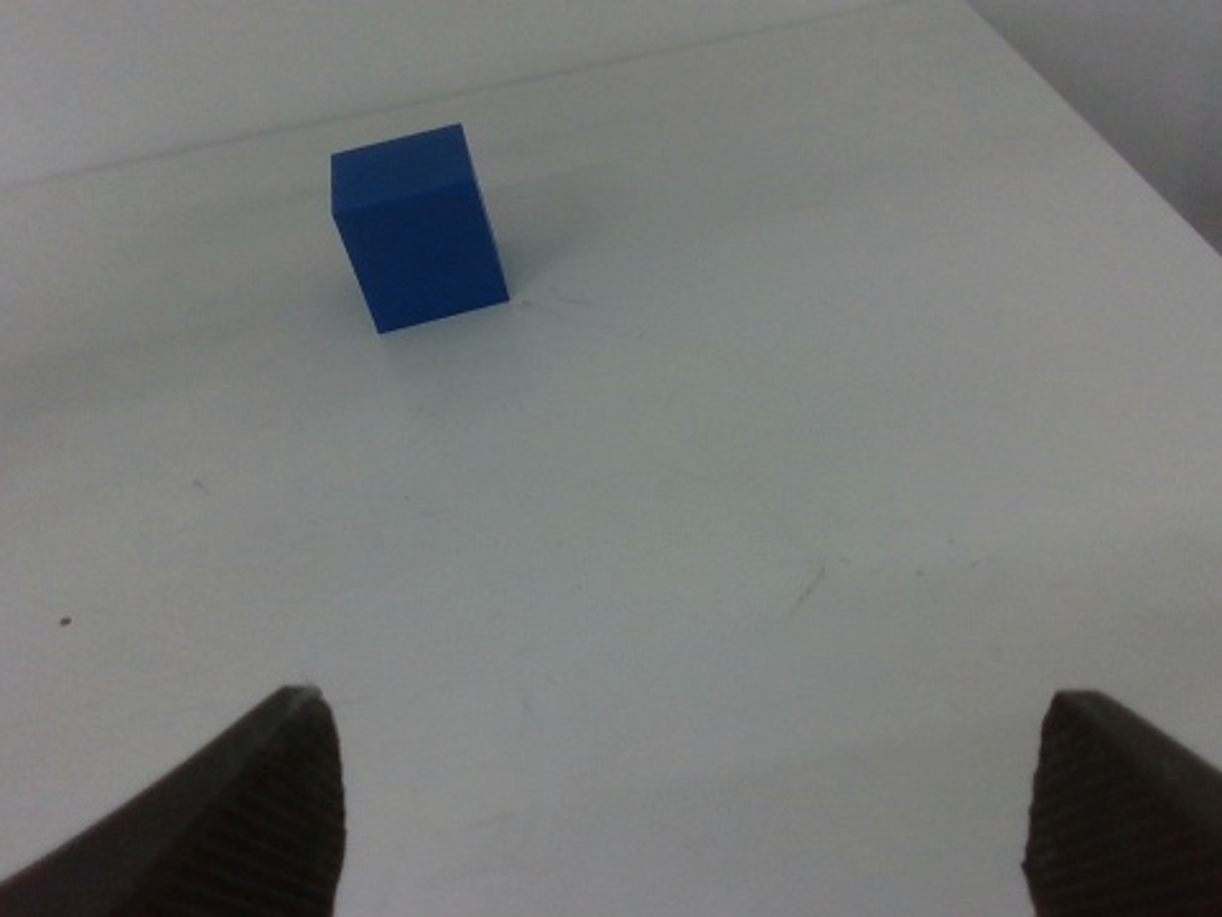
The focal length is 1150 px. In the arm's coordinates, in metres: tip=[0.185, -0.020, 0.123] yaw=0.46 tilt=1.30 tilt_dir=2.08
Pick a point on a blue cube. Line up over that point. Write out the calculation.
Blue cube: at (411, 215)
Where the gripper would land: below the image
Gap right in the image ≈ -0.093 m
Gap up in the image ≈ 0.304 m
Image right, in the arm's axes = (cos(yaw), sin(yaw)) = (cos(0.46), sin(0.46)) = (0.896, 0.444)
Image up, in the arm's axes = (-sin(yaw), cos(yaw)) = (-0.444, 0.896)
Move = gap right * image right + gap up * image up = -0.093 * (0.896, 0.444) + 0.304 * (-0.444, 0.896) = (-0.218, 0.231) m
Target = tip + move = (0.185, -0.020) + (-0.218, 0.231) = (-0.033, 0.211) m
Length of the move = sqrt((-0.218)^2 + 0.231^2) = 0.318 m
Lined up to begin with (within 0.02 m)? 0.318 >= 0.02, so no
